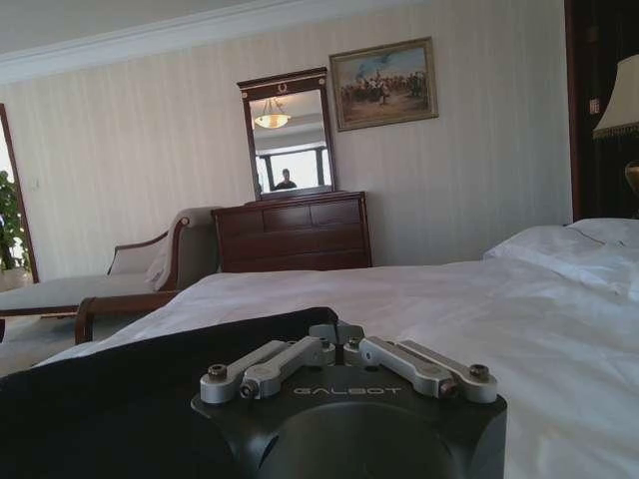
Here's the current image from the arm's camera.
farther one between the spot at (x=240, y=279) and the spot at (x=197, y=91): The spot at (x=197, y=91).
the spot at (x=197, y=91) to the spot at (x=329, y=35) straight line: 1.2 m.
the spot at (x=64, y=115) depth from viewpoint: 3.6 m.
